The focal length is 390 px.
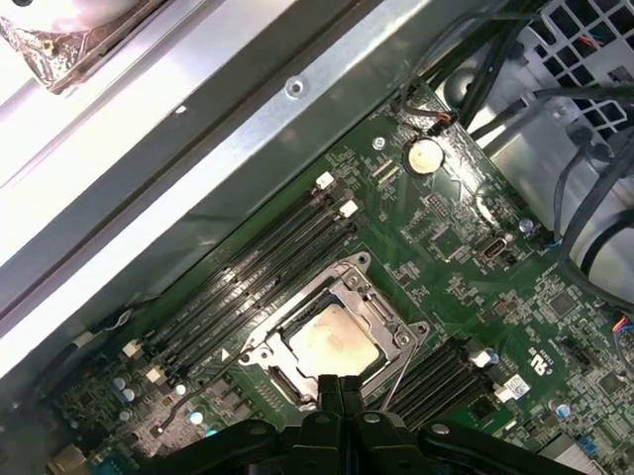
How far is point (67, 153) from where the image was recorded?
0.261 m

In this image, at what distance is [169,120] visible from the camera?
0.280 ft

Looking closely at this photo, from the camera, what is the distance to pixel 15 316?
0.295 ft

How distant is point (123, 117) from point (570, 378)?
332 mm

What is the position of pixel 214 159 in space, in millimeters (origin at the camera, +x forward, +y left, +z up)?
(88, 22, 18)

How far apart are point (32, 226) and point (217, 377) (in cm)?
16.4

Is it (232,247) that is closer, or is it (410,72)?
(410,72)

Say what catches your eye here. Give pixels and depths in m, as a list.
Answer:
- thin metal locking lever (393, 387): 0.240 m
- silvery cpu cover (369, 297): 0.233 m

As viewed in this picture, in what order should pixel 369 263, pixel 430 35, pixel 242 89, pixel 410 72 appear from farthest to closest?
1. pixel 369 263
2. pixel 410 72
3. pixel 430 35
4. pixel 242 89

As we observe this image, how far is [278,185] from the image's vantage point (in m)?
0.227

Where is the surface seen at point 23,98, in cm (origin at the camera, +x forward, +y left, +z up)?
(25.7, 19.3, 9.5)

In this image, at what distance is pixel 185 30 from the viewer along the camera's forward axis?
0.839 feet

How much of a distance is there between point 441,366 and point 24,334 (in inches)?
8.42

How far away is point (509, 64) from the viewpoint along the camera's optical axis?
0.247m

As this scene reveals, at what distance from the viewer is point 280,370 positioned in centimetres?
23.8

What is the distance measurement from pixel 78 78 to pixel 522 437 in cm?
36.7

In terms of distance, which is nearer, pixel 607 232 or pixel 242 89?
pixel 242 89

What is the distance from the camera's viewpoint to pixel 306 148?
19.7cm
